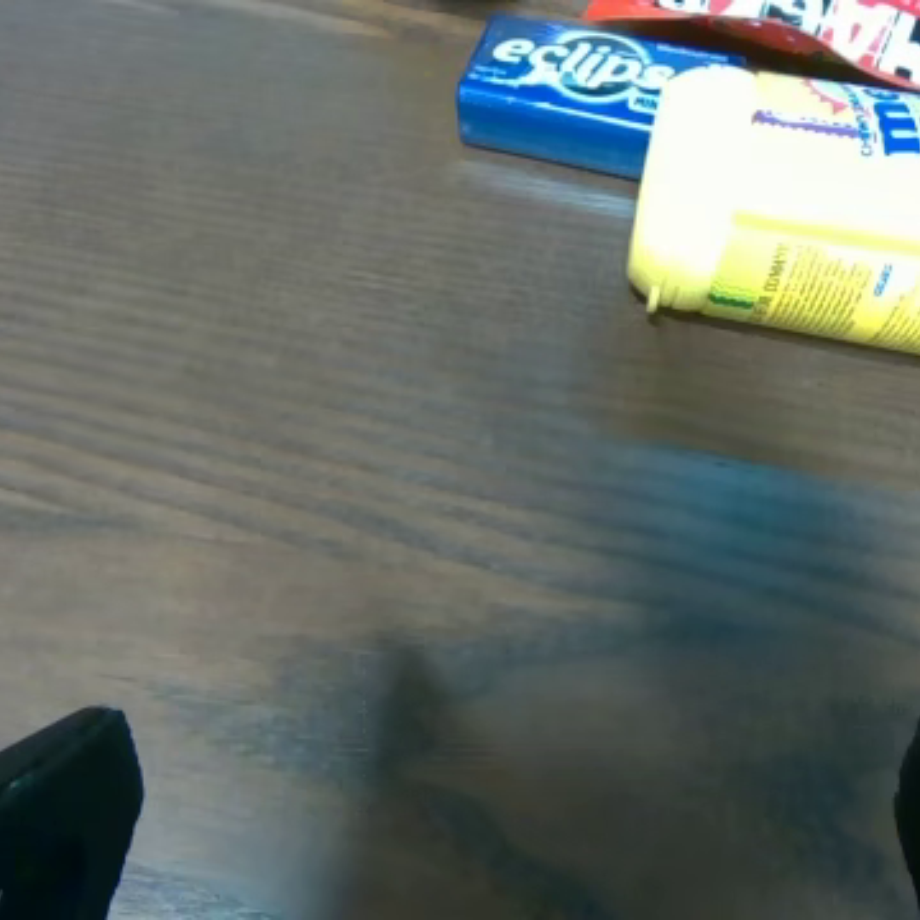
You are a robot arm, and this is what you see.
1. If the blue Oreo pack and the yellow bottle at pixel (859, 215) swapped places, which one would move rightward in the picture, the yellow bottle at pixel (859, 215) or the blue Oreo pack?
the blue Oreo pack
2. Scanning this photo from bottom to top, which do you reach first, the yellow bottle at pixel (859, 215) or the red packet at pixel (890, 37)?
the yellow bottle
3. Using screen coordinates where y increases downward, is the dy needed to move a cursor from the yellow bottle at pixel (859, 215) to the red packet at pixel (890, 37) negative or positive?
negative
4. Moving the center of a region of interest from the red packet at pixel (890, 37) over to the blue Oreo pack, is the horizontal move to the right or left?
left
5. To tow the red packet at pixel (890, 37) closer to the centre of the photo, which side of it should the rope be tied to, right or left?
left
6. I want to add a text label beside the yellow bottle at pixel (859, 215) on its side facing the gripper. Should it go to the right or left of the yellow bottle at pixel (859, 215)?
left
